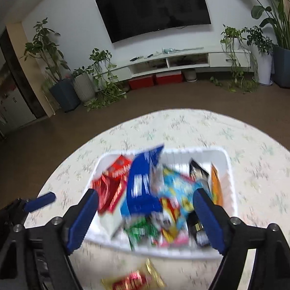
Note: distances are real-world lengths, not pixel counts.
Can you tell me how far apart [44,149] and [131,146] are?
1742 mm

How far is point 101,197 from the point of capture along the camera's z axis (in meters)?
0.228

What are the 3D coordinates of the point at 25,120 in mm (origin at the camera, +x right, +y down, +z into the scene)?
(-2817, -609, 2673)

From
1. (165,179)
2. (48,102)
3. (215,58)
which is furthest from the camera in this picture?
(48,102)

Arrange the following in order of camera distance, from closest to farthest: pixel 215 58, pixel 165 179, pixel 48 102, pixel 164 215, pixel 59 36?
pixel 164 215
pixel 165 179
pixel 215 58
pixel 59 36
pixel 48 102

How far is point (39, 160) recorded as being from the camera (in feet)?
4.759

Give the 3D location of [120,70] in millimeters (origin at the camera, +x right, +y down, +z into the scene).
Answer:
(-309, -936, 1715)

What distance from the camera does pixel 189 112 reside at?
412 millimetres

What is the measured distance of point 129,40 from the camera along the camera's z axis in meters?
1.660

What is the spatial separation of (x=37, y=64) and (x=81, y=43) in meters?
1.104

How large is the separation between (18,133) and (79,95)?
2245mm

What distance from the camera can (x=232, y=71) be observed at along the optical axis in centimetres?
139.0

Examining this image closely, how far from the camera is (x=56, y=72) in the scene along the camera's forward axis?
183.8 centimetres

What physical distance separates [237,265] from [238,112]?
1333 mm

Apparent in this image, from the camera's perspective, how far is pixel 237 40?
1.144m

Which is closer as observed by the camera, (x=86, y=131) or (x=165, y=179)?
(x=165, y=179)

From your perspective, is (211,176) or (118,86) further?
(118,86)

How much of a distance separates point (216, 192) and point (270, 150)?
184 millimetres

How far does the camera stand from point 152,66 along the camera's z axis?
1.821 meters

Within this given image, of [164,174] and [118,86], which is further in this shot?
[118,86]

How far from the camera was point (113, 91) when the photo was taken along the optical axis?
6.094 feet

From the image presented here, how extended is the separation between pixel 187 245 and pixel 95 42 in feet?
7.690

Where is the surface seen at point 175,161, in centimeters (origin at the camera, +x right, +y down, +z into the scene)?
(6.0, 3.2, 29.1)
